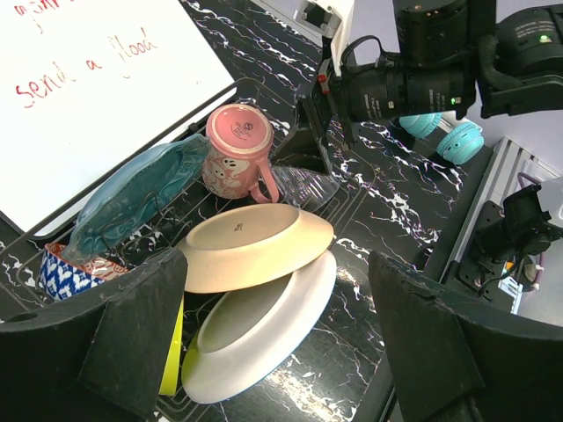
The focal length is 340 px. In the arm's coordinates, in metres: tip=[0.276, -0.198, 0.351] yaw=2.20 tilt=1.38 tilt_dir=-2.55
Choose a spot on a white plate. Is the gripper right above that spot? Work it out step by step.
White plate: pixel (257, 324)
Where the gripper would land: (234, 335)
Error right in the picture ~ 0.018 m
Error up in the picture ~ 0.006 m
Picture right, in the arm's axes = (cos(yaw), sin(yaw)) = (cos(2.20), sin(2.20)) = (-0.589, 0.808)
Picture up, in the arm's axes = (-sin(yaw), cos(yaw)) = (-0.808, -0.589)
Move = error right * picture right + error up * picture up = 0.018 * (-0.589, 0.808) + 0.006 * (-0.808, -0.589) = (-0.015, 0.011) m
Target = tip + move = (0.276, -0.198) + (-0.015, 0.011) = (0.261, -0.187) m
Length of the move = sqrt((-0.015)**2 + 0.011**2) = 0.019 m
Lined up (within 0.02 m)? 0.019 < 0.02, so yes
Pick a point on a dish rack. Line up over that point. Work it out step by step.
Dish rack: pixel (194, 204)
Where the gripper would land: (234, 335)
Error right in the picture ~ -0.063 m
Error up in the picture ~ 0.213 m
Picture right, in the arm's axes = (cos(yaw), sin(yaw)) = (cos(2.20), sin(2.20)) = (-0.589, 0.808)
Picture up, in the arm's axes = (-sin(yaw), cos(yaw)) = (-0.808, -0.589)
Move = error right * picture right + error up * picture up = -0.063 * (-0.589, 0.808) + 0.213 * (-0.808, -0.589) = (-0.135, -0.176) m
Target = tip + move = (0.276, -0.198) + (-0.135, -0.176) = (0.141, -0.374) m
Length of the move = sqrt((-0.135)**2 + (-0.176)**2) = 0.222 m
Lined up before the move (within 0.02 m)? 0.222 >= 0.02, so no
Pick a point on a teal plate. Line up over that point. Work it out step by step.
Teal plate: pixel (143, 186)
Where the gripper would land: (234, 335)
Error right in the picture ~ -0.116 m
Error up in the picture ~ 0.167 m
Picture right, in the arm's axes = (cos(yaw), sin(yaw)) = (cos(2.20), sin(2.20)) = (-0.589, 0.808)
Picture up, in the arm's axes = (-sin(yaw), cos(yaw)) = (-0.808, -0.589)
Move = error right * picture right + error up * picture up = -0.116 * (-0.589, 0.808) + 0.167 * (-0.808, -0.589) = (-0.067, -0.192) m
Target = tip + move = (0.276, -0.198) + (-0.067, -0.192) = (0.209, -0.390) m
Length of the move = sqrt((-0.067)**2 + (-0.192)**2) = 0.203 m
Lined up before the move (within 0.02 m)? 0.203 >= 0.02, so no
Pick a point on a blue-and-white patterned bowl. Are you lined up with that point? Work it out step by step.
Blue-and-white patterned bowl: pixel (63, 280)
Where the gripper would land: (234, 335)
Error right in the picture ~ -0.165 m
Error up in the picture ~ 0.046 m
Picture right, in the arm's axes = (cos(yaw), sin(yaw)) = (cos(2.20), sin(2.20)) = (-0.589, 0.808)
Picture up, in the arm's axes = (-sin(yaw), cos(yaw)) = (-0.808, -0.589)
Move = error right * picture right + error up * picture up = -0.165 * (-0.589, 0.808) + 0.046 * (-0.808, -0.589) = (0.060, -0.160) m
Target = tip + move = (0.276, -0.198) + (0.060, -0.160) = (0.336, -0.358) m
Length of the move = sqrt(0.060**2 + (-0.160)**2) = 0.171 m
Lined up (within 0.02 m)? 0.171 >= 0.02, so no
